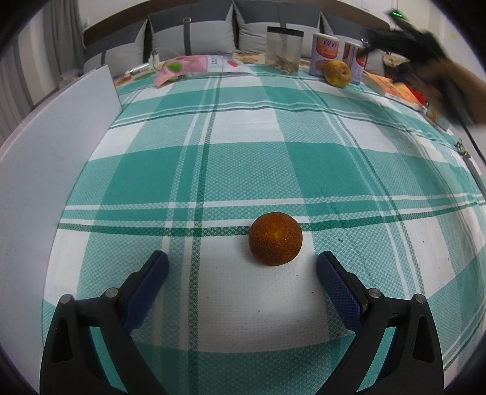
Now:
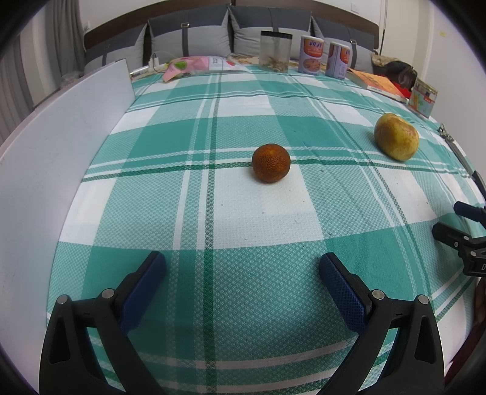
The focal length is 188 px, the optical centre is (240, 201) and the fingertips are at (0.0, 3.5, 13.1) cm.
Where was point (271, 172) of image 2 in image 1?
[274, 261]
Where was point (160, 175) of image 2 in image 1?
[135, 239]
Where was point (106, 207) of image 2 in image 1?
[81, 273]
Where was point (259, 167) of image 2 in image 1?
[259, 255]
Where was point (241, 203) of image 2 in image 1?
[232, 296]
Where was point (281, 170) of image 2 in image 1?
[287, 258]
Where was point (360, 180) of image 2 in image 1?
[384, 249]
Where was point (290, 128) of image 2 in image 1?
[303, 164]
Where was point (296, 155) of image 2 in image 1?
[310, 215]
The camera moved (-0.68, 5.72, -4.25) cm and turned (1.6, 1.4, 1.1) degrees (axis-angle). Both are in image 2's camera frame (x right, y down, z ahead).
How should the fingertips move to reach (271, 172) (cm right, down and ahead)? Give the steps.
Match in image 1: (274, 261)
Lens distortion: small
Without the rotation = (274, 261) rotated by (-1.6, -1.4, -1.1) degrees = (271, 266)
Parallax in y = 266 - 172 = 94 px
Pixels from centre = 266 - 201 = 65 px
Depth = (focal length * move down - pixels from centre * move ahead) / parallax = (188 * 5.72 - 65 * (-4.25)) / 94 = (1075.36 - (-276.25)) / 94 = 1351.61 / 94 = 14.4 cm
Right of the camera = (x - centre x) * depth / focal length = (271 - 240) * 14.4 / 188 = 2.4 cm
Down from the camera = (y - centre y) * depth / focal length = (172 - 201) * 14.4 / 188 = -2.2 cm
Offset = (right, down, depth) - fingertips = (2.4, -2.2, 14.4) - (0.0, 3.5, 13.1) = (2.4, -5.7, 1.3) cm
Between the fingers? no
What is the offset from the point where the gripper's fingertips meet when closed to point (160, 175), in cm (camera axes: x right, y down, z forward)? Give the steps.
Match in image 1: (135, 239)
Lens distortion: too large to triangulate
Depth ≈ 16.2 cm
Right of the camera ≈ -7.4 cm
Down from the camera ≈ -2.4 cm
Offset = (right, down, depth) - fingertips = (-7.4, -2.4, 16.2) - (0.0, 3.5, 13.1) = (-7.4, -5.9, 3.1) cm
Between the fingers? no
